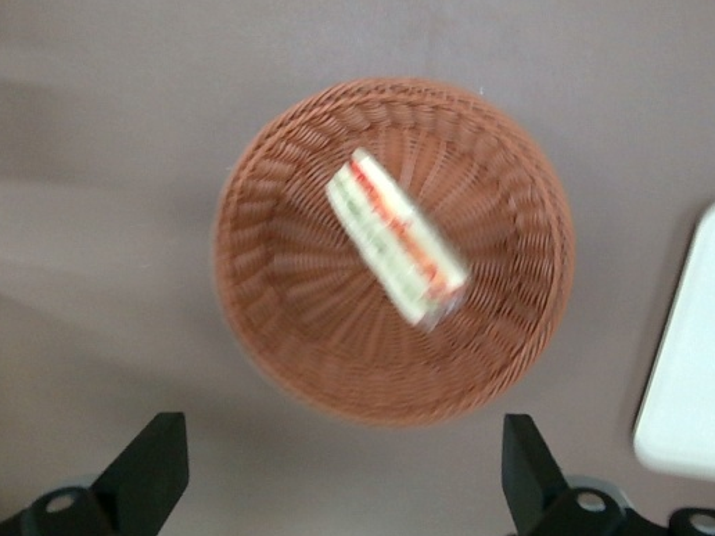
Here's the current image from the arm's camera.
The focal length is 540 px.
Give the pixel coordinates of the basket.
(266, 255)
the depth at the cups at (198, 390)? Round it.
Cups not found.
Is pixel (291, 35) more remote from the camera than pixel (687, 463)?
No.
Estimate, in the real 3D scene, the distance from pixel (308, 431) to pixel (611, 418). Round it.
0.30 m.
